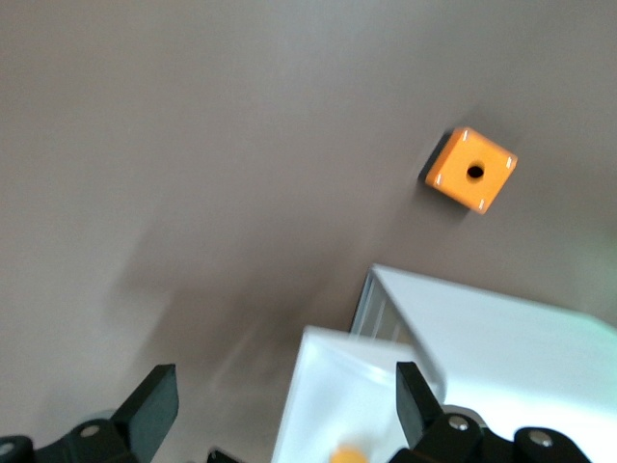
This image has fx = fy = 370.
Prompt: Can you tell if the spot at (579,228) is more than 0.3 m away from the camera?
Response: yes

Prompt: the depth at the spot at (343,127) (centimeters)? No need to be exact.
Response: I'd estimate 48 cm.

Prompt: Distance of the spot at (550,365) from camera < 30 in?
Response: yes

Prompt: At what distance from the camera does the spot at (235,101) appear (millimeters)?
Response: About 474 mm from the camera.

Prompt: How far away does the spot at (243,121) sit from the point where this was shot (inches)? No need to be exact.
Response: 19 in or so.

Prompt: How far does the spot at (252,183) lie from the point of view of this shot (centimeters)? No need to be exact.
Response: 50 cm from the camera.

